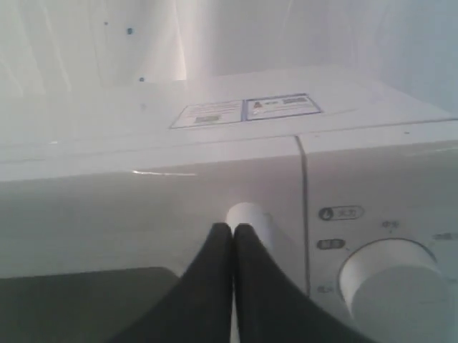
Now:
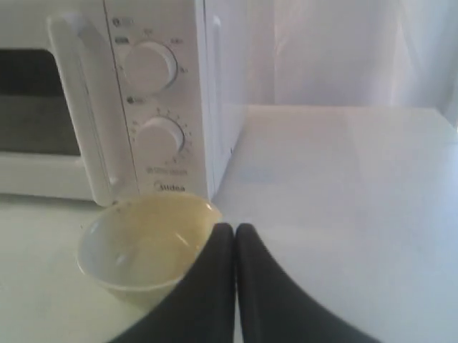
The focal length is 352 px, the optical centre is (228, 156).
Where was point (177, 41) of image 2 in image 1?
[447, 236]
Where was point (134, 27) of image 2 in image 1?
[361, 220]
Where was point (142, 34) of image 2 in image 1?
[377, 231]
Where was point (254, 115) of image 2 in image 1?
hidden
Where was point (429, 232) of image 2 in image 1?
out of view
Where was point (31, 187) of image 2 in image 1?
out of view
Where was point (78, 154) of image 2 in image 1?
out of view
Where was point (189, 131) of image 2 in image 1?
out of view
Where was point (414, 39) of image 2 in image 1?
out of view
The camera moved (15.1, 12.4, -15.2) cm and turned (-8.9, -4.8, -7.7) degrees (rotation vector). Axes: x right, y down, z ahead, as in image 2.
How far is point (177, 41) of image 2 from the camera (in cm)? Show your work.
Match in image 1: (447, 236)
Lens distortion: small
With the camera's turn undone = (447, 236) rotated by (8.9, 4.8, 7.7) degrees = (473, 214)
Shift in x = 473 - 177 = 296 px
Pixels from centre = 473 - 228 = 245 px
Depth = (focal length * move right - pixels from centre * move ahead) / shift = (352 * 15.1 - 245 * (-15.2)) / 296 = (5315.2 - (-3724)) / 296 = 9039.2 / 296 = 30.5 cm
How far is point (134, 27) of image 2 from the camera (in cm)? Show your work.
Match in image 1: (361, 220)
Lens distortion: small
With the camera's turn undone = (361, 220) rotated by (8.9, 4.8, 7.7) degrees = (386, 185)
Shift in x = 386 - 134 = 252 px
Pixels from centre = 386 - 228 = 158 px
Depth = (focal length * move right - pixels from centre * move ahead) / shift = (352 * 15.1 - 158 * (-15.2)) / 252 = (5315.2 - (-2401.6)) / 252 = 7716.8 / 252 = 30.6 cm
